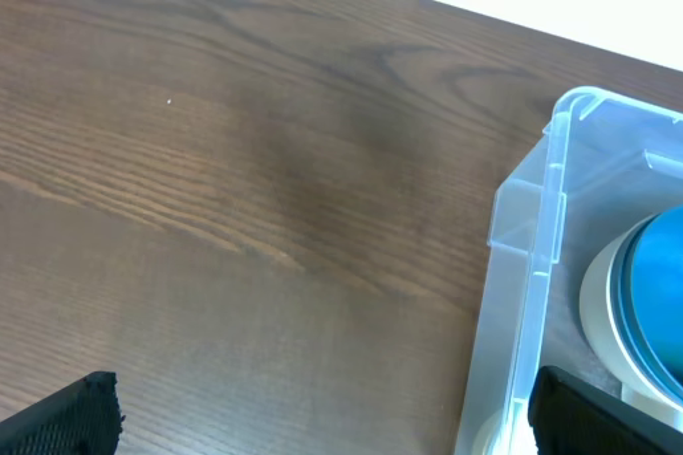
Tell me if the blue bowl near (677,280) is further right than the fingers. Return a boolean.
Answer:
True
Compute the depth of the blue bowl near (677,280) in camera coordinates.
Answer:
About 0.382 m.
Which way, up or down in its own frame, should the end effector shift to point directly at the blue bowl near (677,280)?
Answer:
Down.
